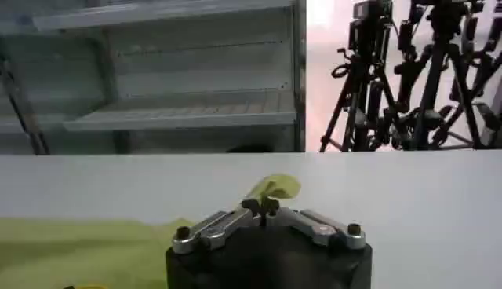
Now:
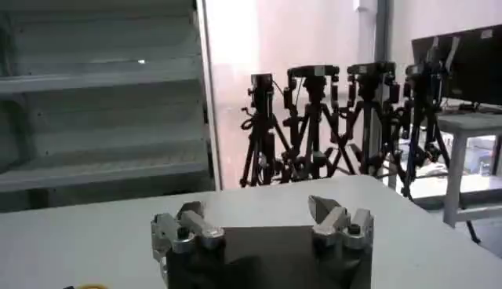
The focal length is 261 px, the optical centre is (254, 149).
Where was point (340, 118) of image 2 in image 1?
[471, 67]
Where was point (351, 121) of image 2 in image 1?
[487, 72]
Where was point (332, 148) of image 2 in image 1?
[451, 107]
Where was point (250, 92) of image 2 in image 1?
[354, 26]
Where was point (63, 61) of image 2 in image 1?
out of view
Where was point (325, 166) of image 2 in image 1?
[436, 131]
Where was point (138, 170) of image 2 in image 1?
[215, 118]
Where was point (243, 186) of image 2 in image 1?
[324, 146]
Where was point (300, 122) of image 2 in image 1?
[416, 70]
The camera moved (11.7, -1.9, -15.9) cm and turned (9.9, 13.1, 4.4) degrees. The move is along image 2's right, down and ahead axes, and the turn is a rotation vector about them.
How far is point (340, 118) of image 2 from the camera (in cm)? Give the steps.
Same point in image 1: (471, 67)
Lens distortion: small
Corrected for the turn = (471, 67) rotated by (-9.9, -13.1, -4.4) degrees = (375, 111)
Disparity in x = 375 - 340 = 35 px
Pixels from centre = 375 - 254 = 121 px
Depth = (focal length * move right - pixels from centre * move ahead) / disparity = (261 * 11.7 - 121 * (-15.9)) / 35 = (3053.7 - (-1923.9)) / 35 = 4977.6 / 35 = 142.2 cm
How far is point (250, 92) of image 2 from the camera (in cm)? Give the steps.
Same point in image 1: (354, 26)
Lens distortion: small
Corrected for the turn = (354, 26) rotated by (-9.9, -13.1, -4.4) degrees = (279, 78)
Disparity in x = 279 - 250 = 29 px
Pixels from centre = 279 - 254 = 25 px
Depth = (focal length * move right - pixels from centre * move ahead) / disparity = (261 * 11.7 - 25 * (-15.9)) / 29 = (3053.7 - (-397.5)) / 29 = 3451.2 / 29 = 119.0 cm
